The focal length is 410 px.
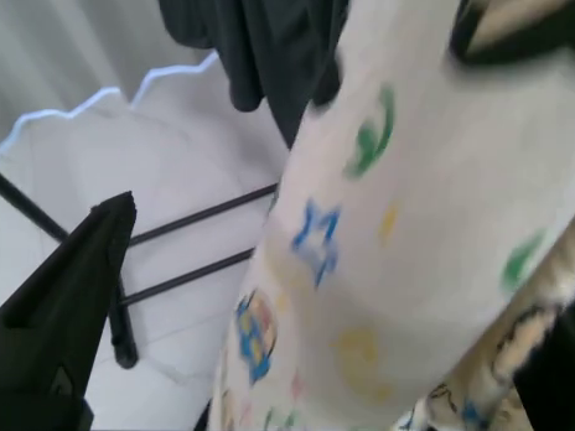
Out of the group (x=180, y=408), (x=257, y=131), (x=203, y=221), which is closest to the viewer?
(x=180, y=408)

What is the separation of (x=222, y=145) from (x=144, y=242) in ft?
1.10

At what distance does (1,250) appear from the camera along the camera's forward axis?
0.94 metres

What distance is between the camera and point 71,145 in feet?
3.62

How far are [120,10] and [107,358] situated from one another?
0.88 m

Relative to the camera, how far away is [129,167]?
105.4cm

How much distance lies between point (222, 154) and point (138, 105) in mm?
332

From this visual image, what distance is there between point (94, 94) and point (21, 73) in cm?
19.8

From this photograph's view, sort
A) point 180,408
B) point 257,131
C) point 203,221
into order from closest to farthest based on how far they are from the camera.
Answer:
point 180,408, point 203,221, point 257,131

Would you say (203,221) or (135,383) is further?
(203,221)

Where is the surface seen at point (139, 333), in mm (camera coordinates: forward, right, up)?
(830, -314, -251)

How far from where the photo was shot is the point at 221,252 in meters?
0.92

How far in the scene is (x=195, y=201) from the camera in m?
0.99

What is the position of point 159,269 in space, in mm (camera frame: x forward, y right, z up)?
(900, -293, -123)

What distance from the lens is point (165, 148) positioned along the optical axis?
1.08 meters

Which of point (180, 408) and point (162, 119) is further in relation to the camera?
point (162, 119)

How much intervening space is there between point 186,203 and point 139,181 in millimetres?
156

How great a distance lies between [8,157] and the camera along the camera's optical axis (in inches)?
42.97

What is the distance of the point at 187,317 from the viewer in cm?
84.5

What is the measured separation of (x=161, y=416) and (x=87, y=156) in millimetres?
716

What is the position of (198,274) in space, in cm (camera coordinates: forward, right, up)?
(88.9, -19.9, -13.2)

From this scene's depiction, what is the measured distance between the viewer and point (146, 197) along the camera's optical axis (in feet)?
3.30

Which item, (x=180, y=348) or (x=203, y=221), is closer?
(x=180, y=348)
